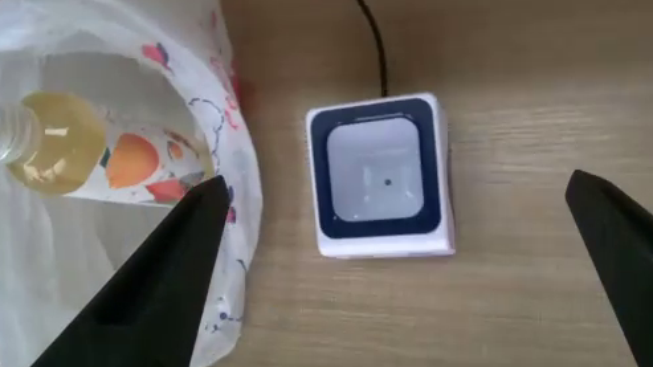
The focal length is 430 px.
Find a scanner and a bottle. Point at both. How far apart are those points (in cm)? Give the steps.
Scanner: at (380, 174), depth ≈ 29.7 cm
Bottle: at (65, 153), depth ≈ 26.6 cm
Offset across the image ≈ 19.7 cm
Depth offset = 29.7 - 26.6 = 3.1 cm
Straight-line distance = sqrt(offset across the image^2 + depth offset^2) = sqrt(19.7^2 + 3.1^2) = 19.9 cm
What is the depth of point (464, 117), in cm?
34.7
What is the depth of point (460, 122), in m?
0.347
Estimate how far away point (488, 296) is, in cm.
33.0
